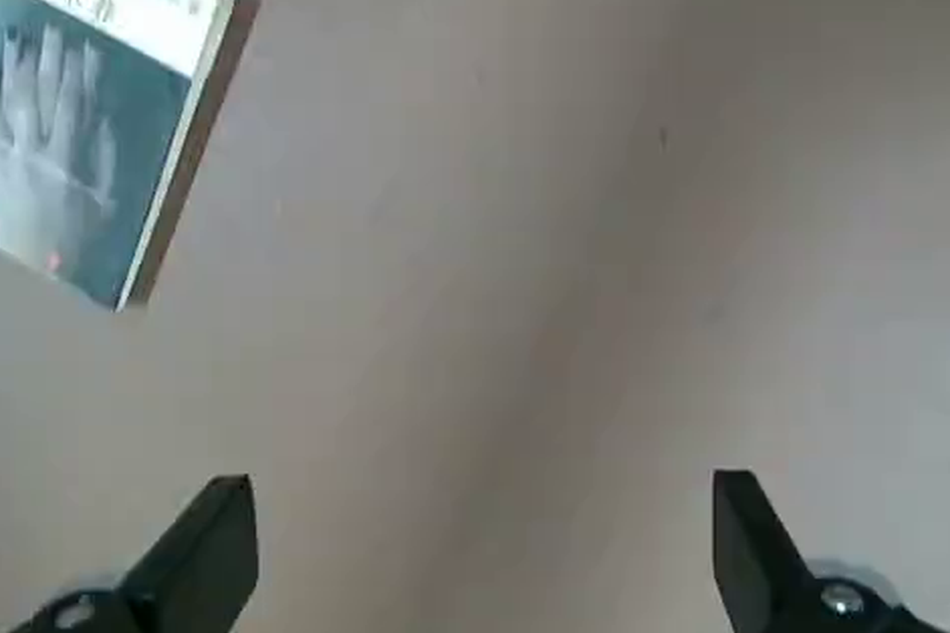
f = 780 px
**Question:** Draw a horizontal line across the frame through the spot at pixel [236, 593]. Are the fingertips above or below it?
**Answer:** The fingertips appear above the spot at pixel [236, 593] in the frame.

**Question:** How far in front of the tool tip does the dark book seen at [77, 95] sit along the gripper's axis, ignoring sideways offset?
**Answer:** Looks like 31.4 cm.

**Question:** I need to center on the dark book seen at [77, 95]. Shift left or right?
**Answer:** Left!

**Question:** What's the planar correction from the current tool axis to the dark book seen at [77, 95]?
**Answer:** The gripper should go 26.2 cm left and 8.2 cm up.

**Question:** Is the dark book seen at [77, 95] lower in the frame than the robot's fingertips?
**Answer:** No.

